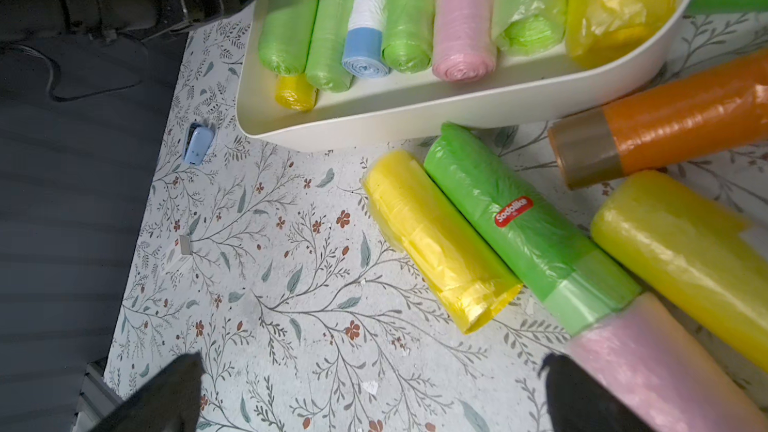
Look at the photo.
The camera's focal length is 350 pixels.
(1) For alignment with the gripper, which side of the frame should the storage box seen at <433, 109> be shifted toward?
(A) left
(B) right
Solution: (A) left
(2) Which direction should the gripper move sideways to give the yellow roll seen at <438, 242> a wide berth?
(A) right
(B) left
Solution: (B) left
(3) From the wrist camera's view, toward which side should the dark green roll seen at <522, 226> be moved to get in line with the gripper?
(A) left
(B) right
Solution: (A) left
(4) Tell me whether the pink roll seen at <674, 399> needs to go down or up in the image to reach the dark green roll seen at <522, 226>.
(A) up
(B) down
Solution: (A) up
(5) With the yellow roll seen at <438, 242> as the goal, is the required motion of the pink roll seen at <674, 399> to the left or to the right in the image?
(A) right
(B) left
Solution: (B) left
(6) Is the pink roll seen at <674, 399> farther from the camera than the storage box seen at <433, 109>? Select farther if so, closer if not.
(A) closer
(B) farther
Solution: (A) closer
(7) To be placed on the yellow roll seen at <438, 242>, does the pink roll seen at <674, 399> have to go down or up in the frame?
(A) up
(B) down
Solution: (A) up
